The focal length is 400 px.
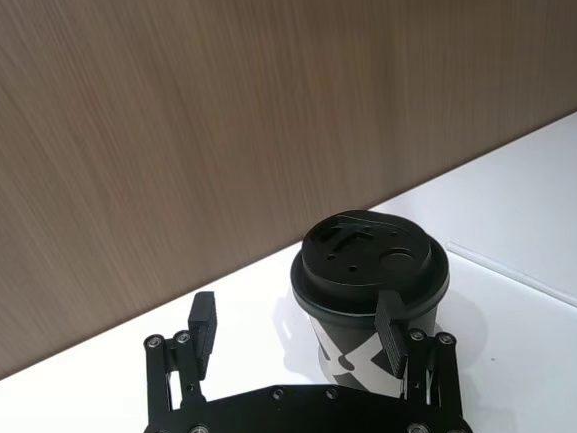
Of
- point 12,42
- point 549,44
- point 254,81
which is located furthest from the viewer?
point 549,44

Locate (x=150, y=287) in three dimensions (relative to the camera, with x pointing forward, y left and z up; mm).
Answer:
(361, 127, -65)

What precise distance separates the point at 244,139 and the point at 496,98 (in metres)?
0.335

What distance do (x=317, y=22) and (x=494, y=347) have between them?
11.73 inches

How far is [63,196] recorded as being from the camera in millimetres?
308

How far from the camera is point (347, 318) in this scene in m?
0.185

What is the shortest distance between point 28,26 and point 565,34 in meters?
0.599

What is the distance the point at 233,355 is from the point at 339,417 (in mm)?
205

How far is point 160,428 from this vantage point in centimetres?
10.7

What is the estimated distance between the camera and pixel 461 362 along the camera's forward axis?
0.861ft

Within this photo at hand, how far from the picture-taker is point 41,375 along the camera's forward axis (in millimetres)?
322

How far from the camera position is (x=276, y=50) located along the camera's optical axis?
34.4 cm

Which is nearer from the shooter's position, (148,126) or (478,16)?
(148,126)

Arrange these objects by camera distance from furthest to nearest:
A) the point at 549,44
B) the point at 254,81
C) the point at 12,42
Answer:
the point at 549,44, the point at 254,81, the point at 12,42

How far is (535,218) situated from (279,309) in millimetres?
276

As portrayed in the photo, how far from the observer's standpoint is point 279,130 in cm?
37.3

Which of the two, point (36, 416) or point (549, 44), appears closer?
point (36, 416)

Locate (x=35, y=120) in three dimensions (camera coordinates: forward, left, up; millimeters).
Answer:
(287, 187, 71)

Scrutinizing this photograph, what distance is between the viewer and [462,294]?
324 millimetres

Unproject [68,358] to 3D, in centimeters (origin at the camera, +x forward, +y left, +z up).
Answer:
(33.4, 18.9, -12.2)

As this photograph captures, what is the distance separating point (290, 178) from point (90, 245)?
19.2cm

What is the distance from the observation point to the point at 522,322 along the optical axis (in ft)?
0.940

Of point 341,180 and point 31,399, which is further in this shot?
point 341,180
